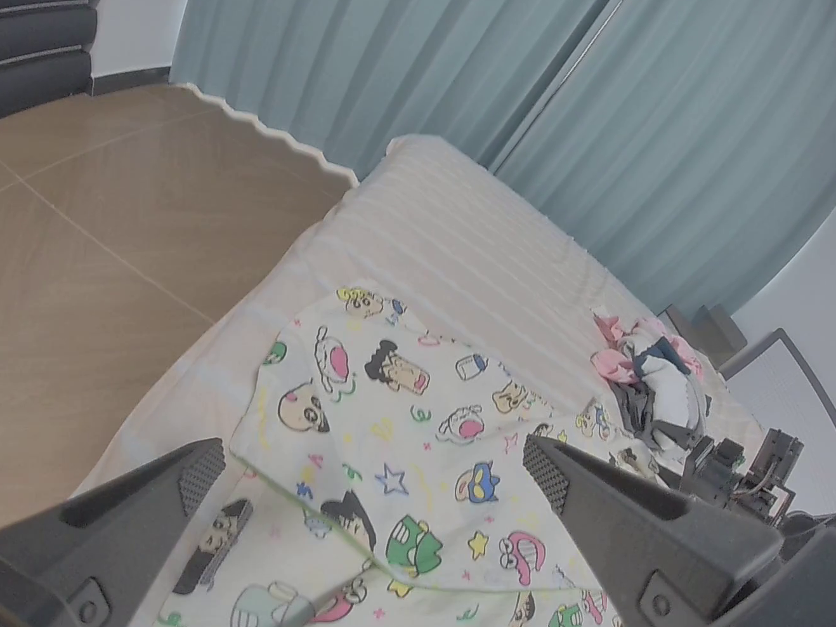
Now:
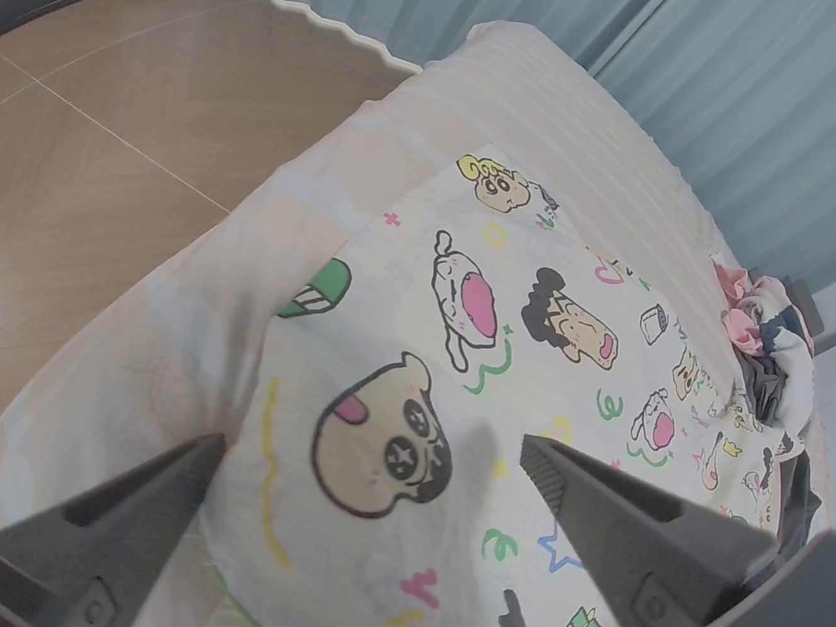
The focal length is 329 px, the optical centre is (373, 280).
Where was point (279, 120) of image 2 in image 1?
[232, 228]
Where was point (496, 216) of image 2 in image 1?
[358, 318]
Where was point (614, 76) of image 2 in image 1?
[517, 163]
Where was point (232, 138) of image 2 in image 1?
[193, 245]
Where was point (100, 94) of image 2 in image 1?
[79, 199]
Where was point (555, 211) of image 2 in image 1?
[401, 313]
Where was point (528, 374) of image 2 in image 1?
[365, 395]
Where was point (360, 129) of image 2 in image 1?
[284, 274]
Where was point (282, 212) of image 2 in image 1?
[246, 326]
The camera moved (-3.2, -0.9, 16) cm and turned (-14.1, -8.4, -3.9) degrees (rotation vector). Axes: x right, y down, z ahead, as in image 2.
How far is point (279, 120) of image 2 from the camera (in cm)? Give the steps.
In image 1: (232, 228)
Lens distortion: too large to triangulate
Depth ≈ 77.2 cm
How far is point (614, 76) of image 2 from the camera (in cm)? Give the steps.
In image 1: (517, 163)
Lens distortion: too large to triangulate
Depth ≈ 88.1 cm
